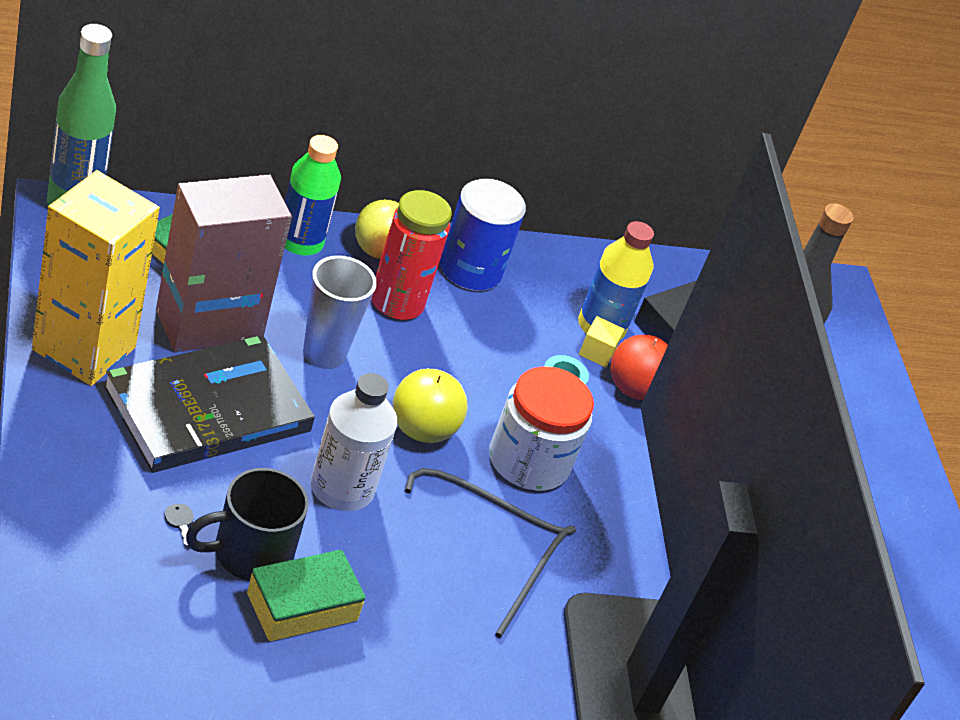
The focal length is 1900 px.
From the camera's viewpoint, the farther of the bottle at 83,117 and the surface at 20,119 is the surface at 20,119.
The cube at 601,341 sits 2.1 m from the camera.
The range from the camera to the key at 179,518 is 1.8 m.
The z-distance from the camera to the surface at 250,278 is 1.9 m.
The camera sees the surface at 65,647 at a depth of 1.7 m.
